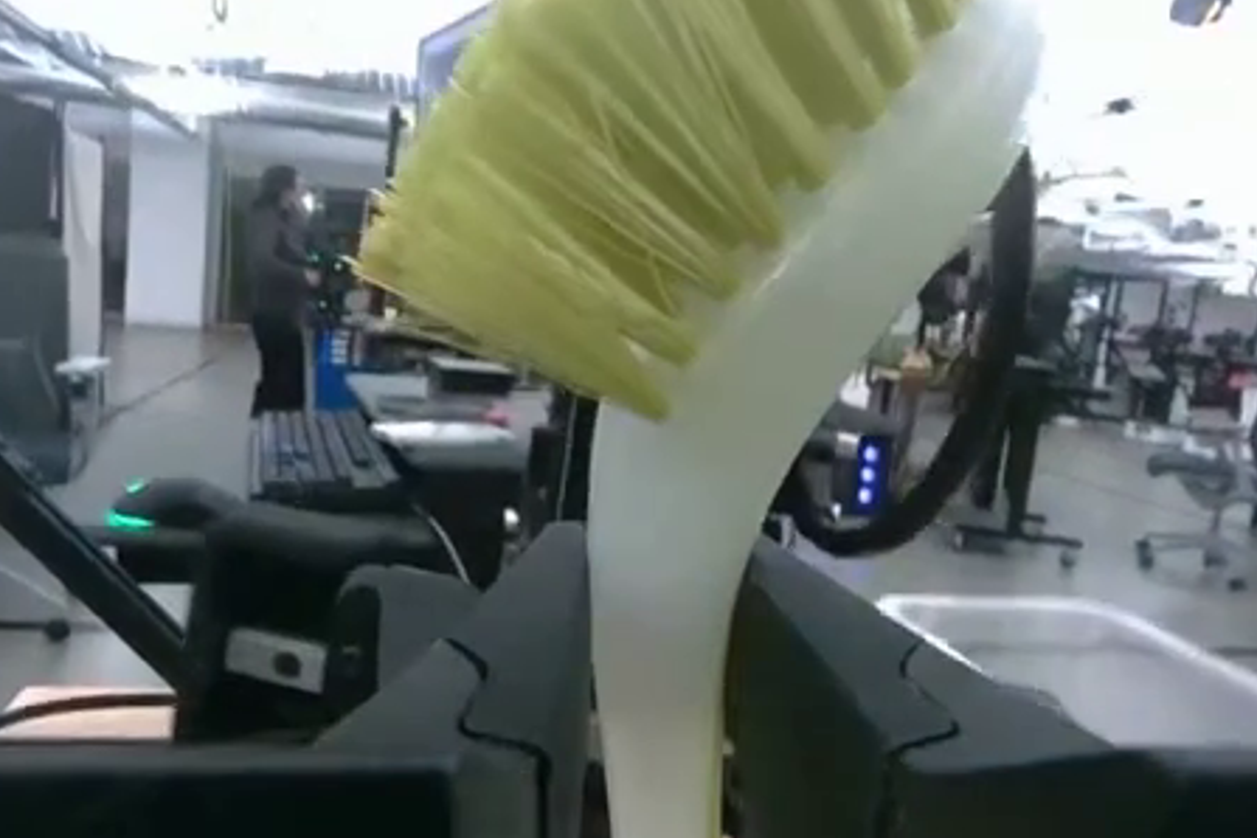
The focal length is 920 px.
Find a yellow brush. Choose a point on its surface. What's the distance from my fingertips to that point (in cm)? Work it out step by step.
Where the fingertips would meet: at (654, 558), depth ≈ 10.9 cm
Yellow brush: at (712, 158), depth ≈ 8.9 cm
Forward = object depth - fingertip depth = 8.9 - 10.9 = -2.0 cm
Right of the fingertips ≈ 0.4 cm
Down from the fingertips ≈ -4.2 cm
Straight-line distance = sqrt(forward^2 + right^2 + down^2) = sqrt((-2.0)^2 + 0.4^2 + (-4.2)^2) = 4.7 cm
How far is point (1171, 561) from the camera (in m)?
4.53
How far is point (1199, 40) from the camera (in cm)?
460.6
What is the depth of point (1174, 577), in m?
4.27
